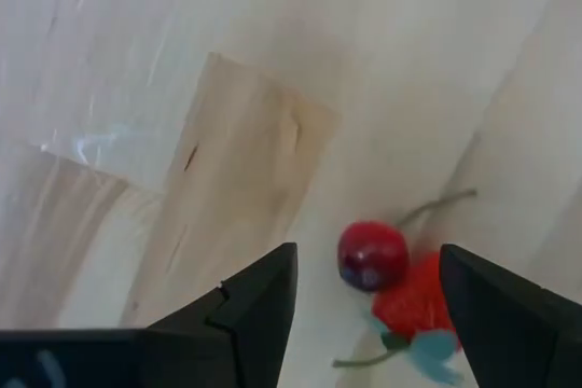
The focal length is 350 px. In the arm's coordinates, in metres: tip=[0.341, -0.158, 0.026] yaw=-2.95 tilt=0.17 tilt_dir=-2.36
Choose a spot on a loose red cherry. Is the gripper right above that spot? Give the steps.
Loose red cherry: at (372, 255)
Spot straight below the gripper: (367, 253)
Gap right in the image ≈ 0.001 m
Gap up in the image ≈ 0.000 m
Image right, in the arm's axes = (cos(yaw), sin(yaw)) = (cos(-2.95), sin(-2.95)) = (-0.982, -0.190)
Image up, in the arm's axes = (-sin(yaw), cos(yaw)) = (0.190, -0.982)
Move = gap right × image right + gap up × image up = 0.001 × (-0.982, -0.190) + 0.000 × (0.190, -0.982) = (-0.001, 0.000) m
Target = tip + move = (0.341, -0.158) + (-0.001, 0.000) = (0.340, -0.158) m
Distance to move = √((-0.001)² + 0.000²) = 0.001 m
Lined up (within 0.02 m)? 0.001 < 0.02, so yes
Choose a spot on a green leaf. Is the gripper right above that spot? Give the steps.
Green leaf: at (393, 341)
Spot straight below the gripper: (367, 253)
Gap right in the image ≈ 0.009 m
Gap up in the image ≈ -0.032 m
Image right, in the arm's axes = (cos(yaw), sin(yaw)) = (cos(-2.95), sin(-2.95)) = (-0.982, -0.190)
Image up, in the arm's axes = (-sin(yaw), cos(yaw)) = (0.190, -0.982)
Move = gap right × image right + gap up × image up = 0.009 × (-0.982, -0.190) + (-0.032) × (0.190, -0.982) = (-0.015, 0.030) m
Target = tip + move = (0.341, -0.158) + (-0.015, 0.030) = (0.326, -0.128) m
Distance to move = √((-0.015)² + 0.030²) = 0.034 m
Lined up (within 0.02 m)? 0.034 ≥ 0.02, so no
